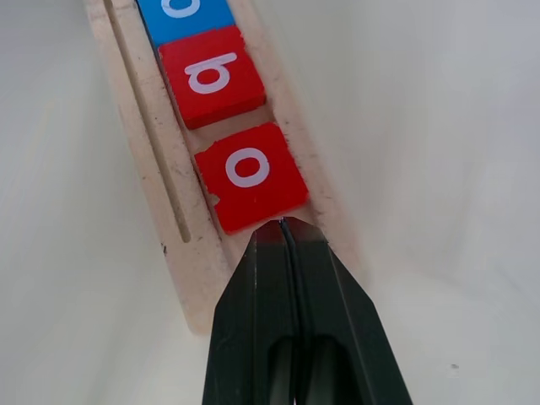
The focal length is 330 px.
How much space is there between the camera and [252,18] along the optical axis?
0.127m

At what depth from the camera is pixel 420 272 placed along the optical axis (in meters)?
0.117

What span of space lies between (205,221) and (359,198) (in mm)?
57

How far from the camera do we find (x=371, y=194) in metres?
0.123

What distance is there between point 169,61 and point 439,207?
11.0 centimetres

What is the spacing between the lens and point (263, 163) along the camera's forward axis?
0.359 feet

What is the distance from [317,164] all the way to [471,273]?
0.221 ft

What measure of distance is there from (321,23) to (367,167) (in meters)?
0.066

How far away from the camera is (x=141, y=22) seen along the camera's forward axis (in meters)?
0.123

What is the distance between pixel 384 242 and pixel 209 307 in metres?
0.065

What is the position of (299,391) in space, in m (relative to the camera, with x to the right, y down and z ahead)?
(0.007, 0.037, 0.064)

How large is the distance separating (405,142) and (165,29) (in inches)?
3.87

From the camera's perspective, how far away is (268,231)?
0.094 metres

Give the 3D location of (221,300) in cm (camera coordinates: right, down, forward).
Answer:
(-0.9, 2.0, 6.8)

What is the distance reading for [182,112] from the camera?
11.2cm

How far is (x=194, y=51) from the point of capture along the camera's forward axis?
0.380 feet

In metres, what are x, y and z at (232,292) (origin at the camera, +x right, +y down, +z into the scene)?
(-0.007, 0.019, 0.069)

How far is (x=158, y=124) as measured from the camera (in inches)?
4.52
